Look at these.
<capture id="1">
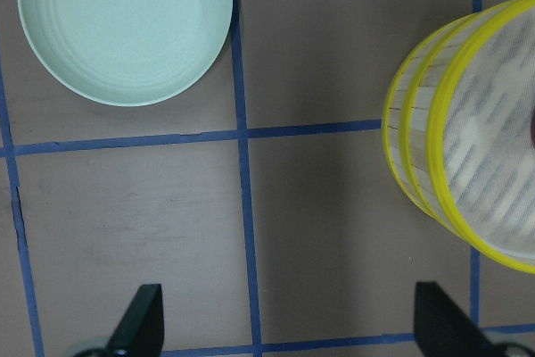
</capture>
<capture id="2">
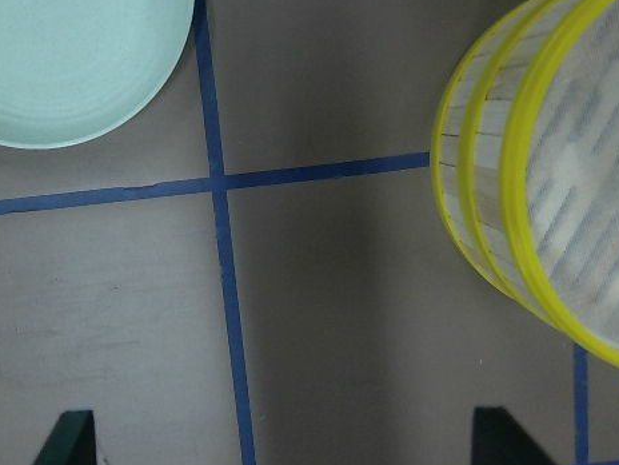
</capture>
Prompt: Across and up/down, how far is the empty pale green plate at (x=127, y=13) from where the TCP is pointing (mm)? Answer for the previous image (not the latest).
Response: 137 mm to the left, 159 mm up.

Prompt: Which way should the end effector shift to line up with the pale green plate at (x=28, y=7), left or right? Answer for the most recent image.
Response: Left.

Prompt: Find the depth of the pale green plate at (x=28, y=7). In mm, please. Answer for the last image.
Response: 400 mm.

